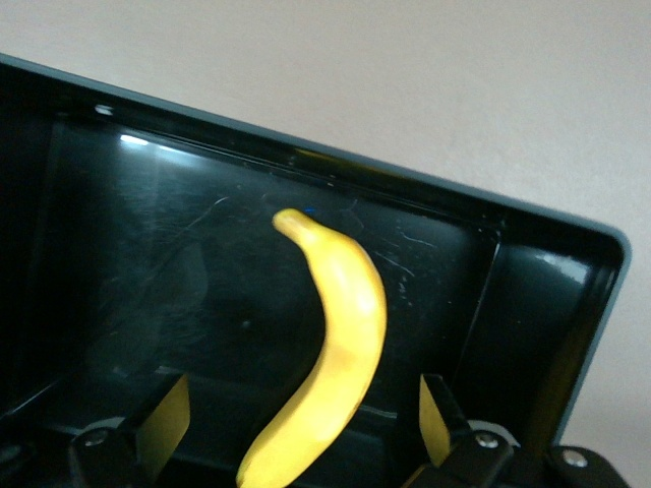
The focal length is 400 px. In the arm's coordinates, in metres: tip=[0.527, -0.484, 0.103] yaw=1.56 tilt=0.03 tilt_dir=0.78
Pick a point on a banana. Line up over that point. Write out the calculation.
Banana: at (332, 377)
Going straight down, the gripper lands at: (310, 322)
Offset right in the image: about 0.013 m
Offset up in the image: about -0.022 m
Image right, in the arm's axes = (cos(yaw), sin(yaw)) = (cos(1.56), sin(1.56)) = (0.011, 1.000)
Image up, in the arm's axes = (-sin(yaw), cos(yaw)) = (-1.000, 0.011)
Move = offset right * image right + offset up * image up = 0.013 * (0.011, 1.000) + (-0.022) * (-1.000, 0.011) = (0.022, 0.013) m
Goal = tip + move = (0.527, -0.484) + (0.022, 0.013) = (0.549, -0.471) m
Distance to move = sqrt(0.022^2 + 0.013^2) = 0.026 m
Already lined up (within 0.02 m)? 0.026 >= 0.02, so no
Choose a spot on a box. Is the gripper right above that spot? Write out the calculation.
Box: at (154, 265)
Going straight down, the gripper lands at: (310, 322)
Offset right in the image: about -0.103 m
Offset up in the image: about 0.042 m
Image right, in the arm's axes = (cos(yaw), sin(yaw)) = (cos(1.56), sin(1.56)) = (0.011, 1.000)
Image up, in the arm's axes = (-sin(yaw), cos(yaw)) = (-1.000, 0.011)
Move = offset right * image right + offset up * image up = -0.103 * (0.011, 1.000) + 0.042 * (-1.000, 0.011) = (-0.043, -0.103) m
Goal = tip + move = (0.527, -0.484) + (-0.043, -0.103) = (0.484, -0.587) m
Distance to move = sqrt((-0.043)^2 + (-0.103)^2) = 0.112 m
Lined up (within 0.02 m)? 0.112 >= 0.02, so no
